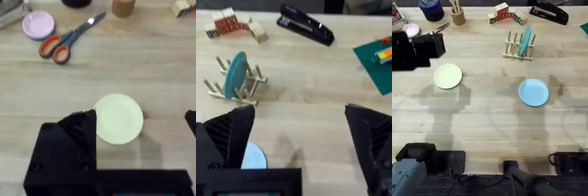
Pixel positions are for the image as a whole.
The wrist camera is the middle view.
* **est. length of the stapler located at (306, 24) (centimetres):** 17
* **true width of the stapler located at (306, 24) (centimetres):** 6
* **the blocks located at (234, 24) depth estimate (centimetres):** 59
